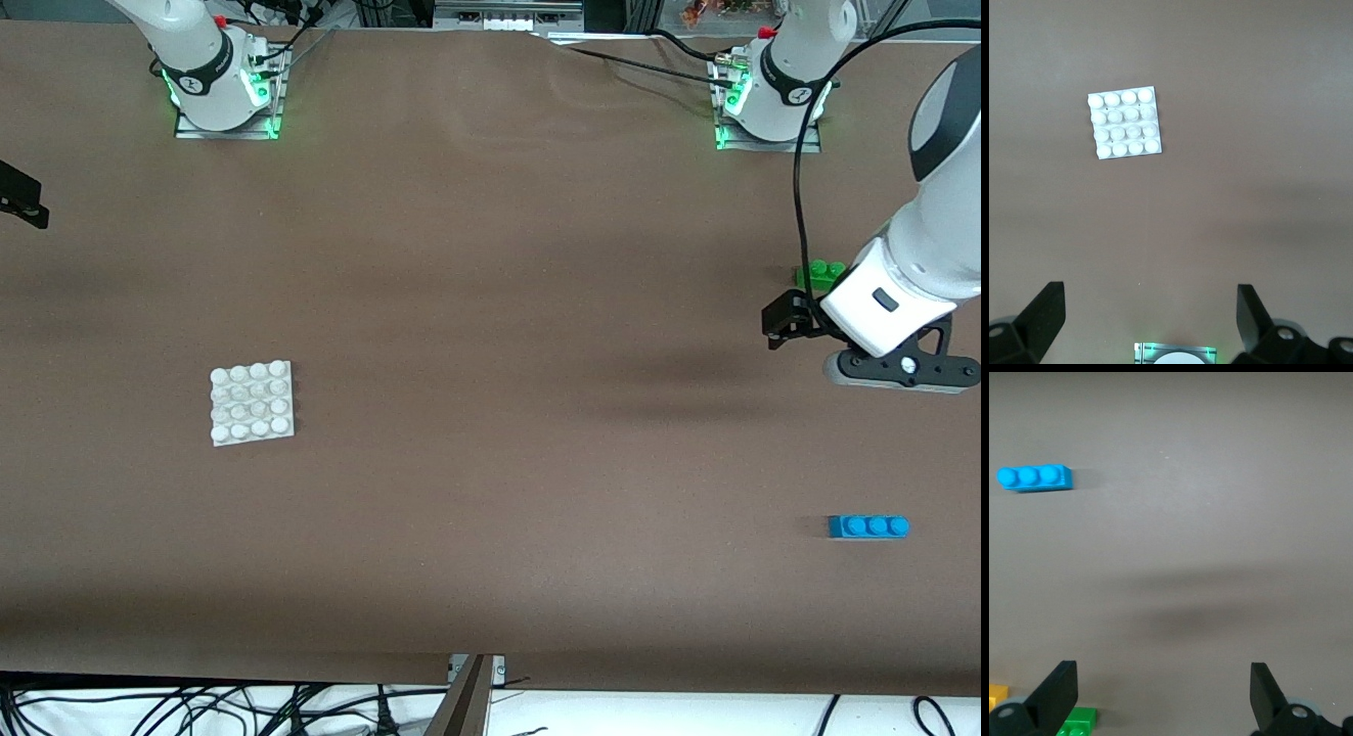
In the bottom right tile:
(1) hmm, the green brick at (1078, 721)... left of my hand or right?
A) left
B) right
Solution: A
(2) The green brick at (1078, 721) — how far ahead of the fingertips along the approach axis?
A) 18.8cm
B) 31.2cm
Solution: B
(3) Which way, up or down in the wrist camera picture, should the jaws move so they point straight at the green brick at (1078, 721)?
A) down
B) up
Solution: A
